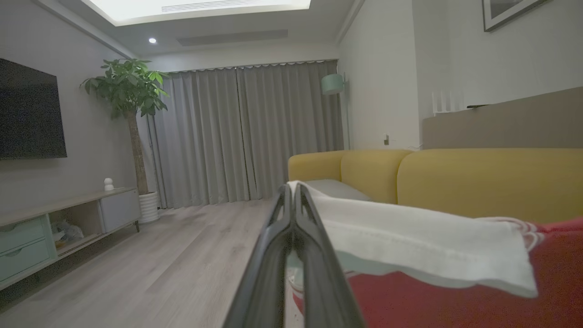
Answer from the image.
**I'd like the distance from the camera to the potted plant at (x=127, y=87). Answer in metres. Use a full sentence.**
The potted plant at (x=127, y=87) appears at a camera distance of 2.37 m.

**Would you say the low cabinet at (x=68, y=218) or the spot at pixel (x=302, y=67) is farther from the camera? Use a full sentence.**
Between the low cabinet at (x=68, y=218) and the spot at pixel (x=302, y=67), the one lying at greater depth is the spot at pixel (x=302, y=67).

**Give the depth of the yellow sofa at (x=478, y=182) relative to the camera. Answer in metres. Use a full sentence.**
The image puts the yellow sofa at (x=478, y=182) at a depth of 0.83 m.

